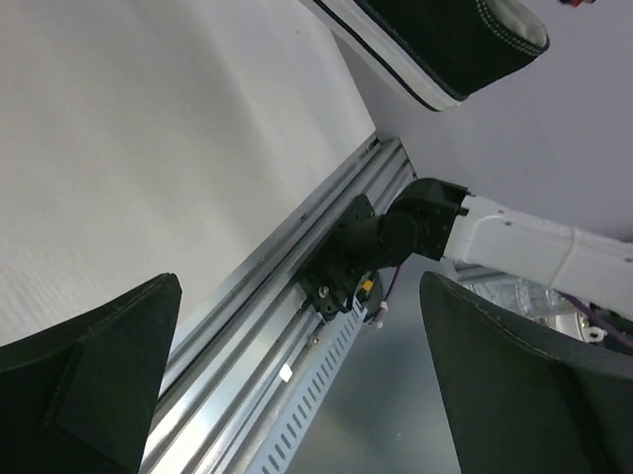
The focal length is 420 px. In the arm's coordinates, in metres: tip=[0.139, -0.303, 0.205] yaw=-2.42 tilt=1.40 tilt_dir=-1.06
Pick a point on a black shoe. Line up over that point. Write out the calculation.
Black shoe: pixel (441, 33)
Going straight down, the gripper lands at: (71, 341)
Error right in the picture: about 0.073 m
Error up in the picture: about 0.156 m
Picture right, in the arm's axes = (cos(yaw), sin(yaw)) = (cos(-2.42), sin(-2.42)) = (-0.751, -0.661)
Picture up, in the arm's axes = (-sin(yaw), cos(yaw)) = (0.661, -0.751)
Move = error right * picture right + error up * picture up = 0.073 * (-0.751, -0.661) + 0.156 * (0.661, -0.751) = (0.048, -0.165) m
New position = tip + move = (0.139, -0.303) + (0.048, -0.165) = (0.187, -0.468) m
Distance to move = sqrt(0.048^2 + (-0.165)^2) = 0.172 m
Lined up to begin with (within 0.02 m)? 0.172 >= 0.02, so no
